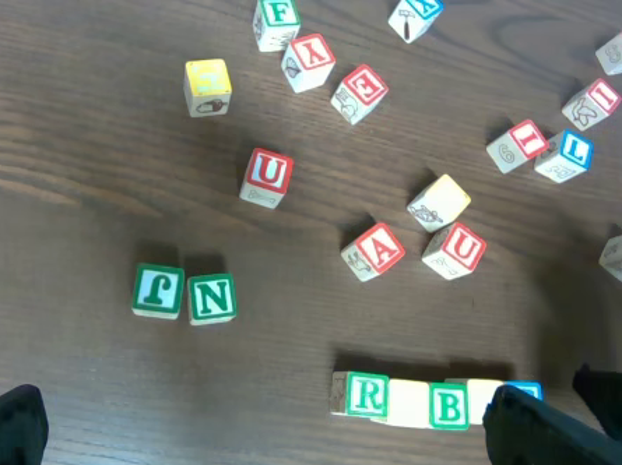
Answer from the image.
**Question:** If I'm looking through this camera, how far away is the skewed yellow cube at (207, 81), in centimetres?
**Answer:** 33.9 cm.

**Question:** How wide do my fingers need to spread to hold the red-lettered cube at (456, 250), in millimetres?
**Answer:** 38 mm.

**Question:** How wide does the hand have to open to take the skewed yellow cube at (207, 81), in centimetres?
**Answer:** 3.4 cm.

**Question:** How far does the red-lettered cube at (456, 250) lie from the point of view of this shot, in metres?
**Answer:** 0.344 m.

